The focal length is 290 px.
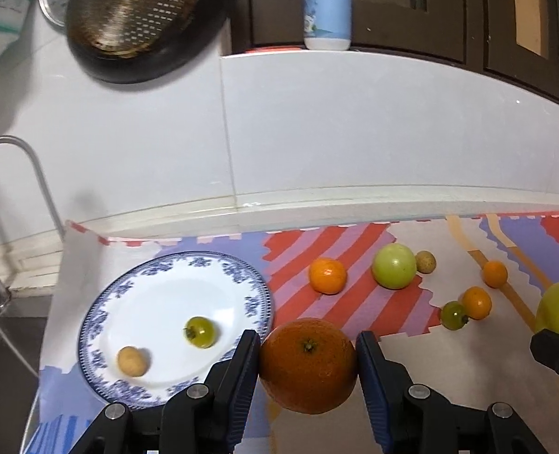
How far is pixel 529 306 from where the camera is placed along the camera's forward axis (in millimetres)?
235

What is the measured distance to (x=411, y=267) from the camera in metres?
0.28

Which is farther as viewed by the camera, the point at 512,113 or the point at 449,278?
the point at 512,113

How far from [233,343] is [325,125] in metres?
0.27

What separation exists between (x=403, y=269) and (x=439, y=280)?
0.06 m

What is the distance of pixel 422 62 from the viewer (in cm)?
29.6

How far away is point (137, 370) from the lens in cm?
20.8

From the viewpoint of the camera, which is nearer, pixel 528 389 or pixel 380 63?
pixel 528 389

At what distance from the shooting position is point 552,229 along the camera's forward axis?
14.29 inches

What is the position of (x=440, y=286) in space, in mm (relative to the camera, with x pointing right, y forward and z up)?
(183, 285, -64)

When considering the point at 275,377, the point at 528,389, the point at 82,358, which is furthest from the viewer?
the point at 82,358

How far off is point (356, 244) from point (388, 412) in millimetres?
316

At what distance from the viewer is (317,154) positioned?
363 millimetres

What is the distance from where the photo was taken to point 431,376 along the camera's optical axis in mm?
192

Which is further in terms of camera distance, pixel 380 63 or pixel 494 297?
pixel 380 63

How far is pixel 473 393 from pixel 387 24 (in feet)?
1.54

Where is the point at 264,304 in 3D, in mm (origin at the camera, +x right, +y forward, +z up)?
(-15, 271, -75)

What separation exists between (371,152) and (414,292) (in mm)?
191

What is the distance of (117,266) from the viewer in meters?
0.34

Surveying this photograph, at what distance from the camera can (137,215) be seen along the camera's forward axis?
38.8 cm

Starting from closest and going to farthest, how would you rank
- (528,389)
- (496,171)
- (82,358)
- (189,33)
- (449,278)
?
(528,389)
(82,358)
(189,33)
(449,278)
(496,171)

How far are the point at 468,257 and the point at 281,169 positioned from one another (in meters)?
0.28

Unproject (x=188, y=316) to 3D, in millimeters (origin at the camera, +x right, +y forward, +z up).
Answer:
(-96, 277, -90)
